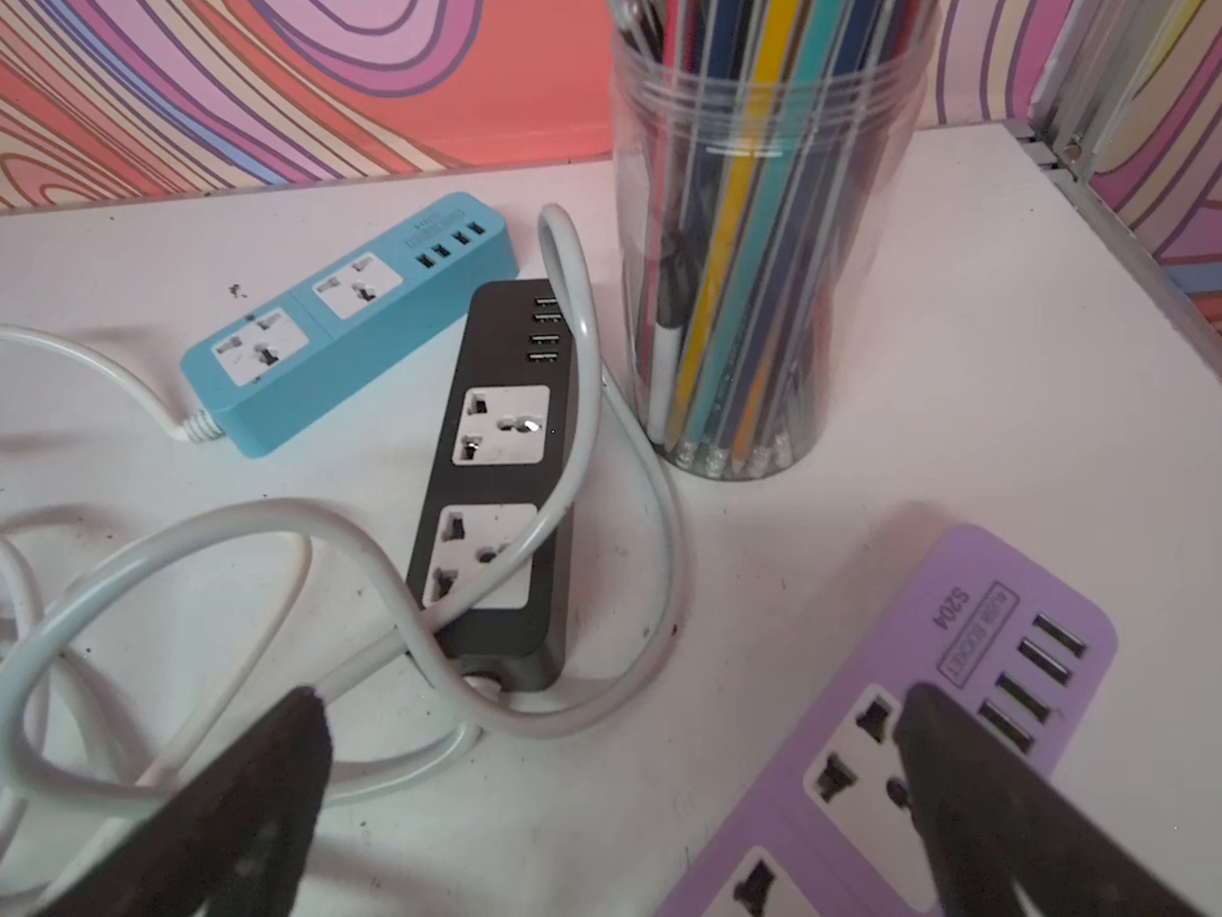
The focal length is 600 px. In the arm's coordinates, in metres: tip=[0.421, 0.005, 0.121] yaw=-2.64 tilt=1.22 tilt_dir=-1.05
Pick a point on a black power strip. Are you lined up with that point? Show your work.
Black power strip: pixel (514, 390)
Where the gripper would land if lowered straight down: (631, 840)
Error right in the picture ≈ -0.043 m
Error up in the picture ≈ 0.134 m
Picture right, in the arm's axes = (cos(yaw), sin(yaw)) = (cos(-2.64), sin(-2.64)) = (-0.877, -0.481)
Picture up, in the arm's axes = (-sin(yaw), cos(yaw)) = (0.481, -0.877)
Move = error right × picture right + error up × picture up = -0.043 × (-0.877, -0.481) + 0.134 × (0.481, -0.877) = (0.102, -0.097) m
New position = tip + move = (0.421, 0.005) + (0.102, -0.097) = (0.523, -0.092) m
Length of the move = √(0.102² + (-0.097)²) = 0.141 m
Lined up (within 0.02 m)? 0.141 ≥ 0.02, so no
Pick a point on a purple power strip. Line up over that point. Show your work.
Purple power strip: pixel (987, 630)
Where the gripper would land if lowered straight down: (631, 840)
Error right in the picture ≈ 0.102 m
Error up in the picture ≈ 0.041 m
Picture right, in the arm's axes = (cos(yaw), sin(yaw)) = (cos(-2.64), sin(-2.64)) = (-0.877, -0.481)
Picture up, in the arm's axes = (-sin(yaw), cos(yaw)) = (0.481, -0.877)
Move = error right × picture right + error up × picture up = 0.102 × (-0.877, -0.481) + 0.041 × (0.481, -0.877) = (-0.070, -0.085) m
New position = tip + move = (0.421, 0.005) + (-0.070, -0.085) = (0.351, -0.080) m
Length of the move = √((-0.070)² + (-0.085)²) = 0.110 m
Lined up already (within 0.02 m)? 0.110 ≥ 0.02, so no
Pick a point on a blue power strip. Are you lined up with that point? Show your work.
Blue power strip: pixel (310, 345)
Where the gripper would land if lowered straight down: (631, 840)
Error right in the picture ≈ -0.140 m
Error up in the picture ≈ 0.167 m
Picture right, in the arm's axes = (cos(yaw), sin(yaw)) = (cos(-2.64), sin(-2.64)) = (-0.877, -0.481)
Picture up, in the arm's axes = (-sin(yaw), cos(yaw)) = (0.481, -0.877)
Move = error right × picture right + error up × picture up = -0.140 × (-0.877, -0.481) + 0.167 × (0.481, -0.877) = (0.203, -0.079) m
New position = tip + move = (0.421, 0.005) + (0.203, -0.079) = (0.624, -0.074) m
Length of the move = √(0.203² + (-0.079)²) = 0.218 m
Lined up (within 0.02 m)? 0.218 ≥ 0.02, so no
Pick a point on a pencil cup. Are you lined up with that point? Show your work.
Pencil cup: pixel (754, 173)
Where the gripper would land if lowered straight down: (631, 840)
Error right in the picture ≈ 0.036 m
Error up in the picture ≈ 0.108 m
Picture right, in the arm's axes = (cos(yaw), sin(yaw)) = (cos(-2.64), sin(-2.64)) = (-0.877, -0.481)
Picture up, in the arm's axes = (-sin(yaw), cos(yaw)) = (0.481, -0.877)
Move = error right × picture right + error up × picture up = 0.036 × (-0.877, -0.481) + 0.108 × (0.481, -0.877) = (0.020, -0.112) m
New position = tip + move = (0.421, 0.005) + (0.020, -0.112) = (0.441, -0.107) m
Length of the move = √(0.020² + (-0.112)²) = 0.114 m
Lined up (within 0.02 m)? 0.114 ≥ 0.02, so no
